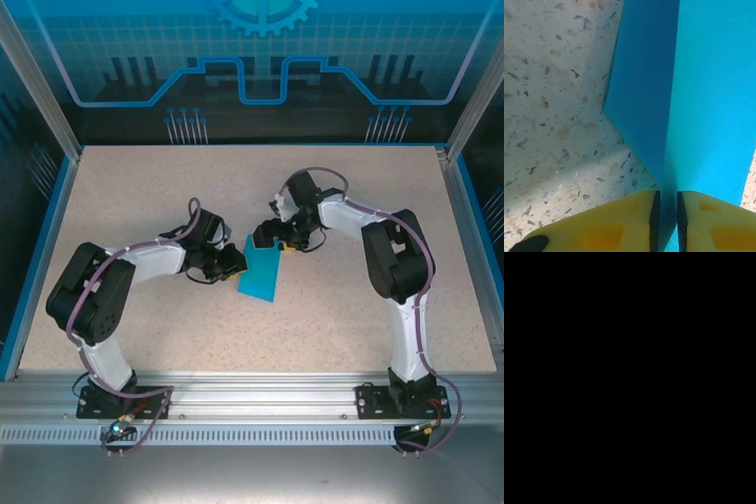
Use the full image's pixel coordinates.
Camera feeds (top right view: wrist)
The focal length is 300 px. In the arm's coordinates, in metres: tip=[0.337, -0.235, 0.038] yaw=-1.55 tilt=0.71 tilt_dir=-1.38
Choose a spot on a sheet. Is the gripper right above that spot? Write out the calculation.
Sheet: pixel (719, 47)
Spot straight below the gripper: (657, 194)
Offset right in the image ~ 0.046 m
Offset up in the image ~ 0.039 m
Image right, in the arm's axes = (cos(yaw), sin(yaw)) = (cos(-1.55), sin(-1.55)) = (0.021, -1.000)
Image up, in the arm's axes = (-sin(yaw), cos(yaw)) = (1.000, 0.021)
Move = offset right * image right + offset up * image up = 0.046 * (0.021, -1.000) + 0.039 * (1.000, 0.021) = (0.040, -0.045) m
Target = tip + move = (0.337, -0.235) + (0.040, -0.045) = (0.377, -0.280) m
Length of the move = sqrt(0.040**2 + (-0.045)**2) = 0.060 m
Lined up (within 0.02 m)? 0.060 >= 0.02, so no
